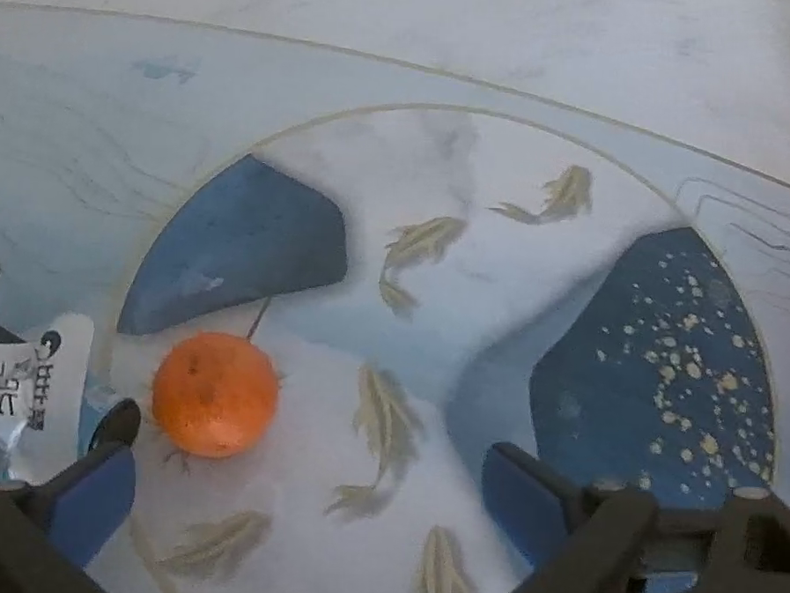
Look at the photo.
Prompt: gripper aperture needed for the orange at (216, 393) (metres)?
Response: 0.037

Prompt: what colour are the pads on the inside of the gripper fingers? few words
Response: dark blue

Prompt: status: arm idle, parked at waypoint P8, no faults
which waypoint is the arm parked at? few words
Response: waypoint P8

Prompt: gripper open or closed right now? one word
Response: Open

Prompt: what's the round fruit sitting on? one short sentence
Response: It's on a surface decorated with fish and blue shapes.

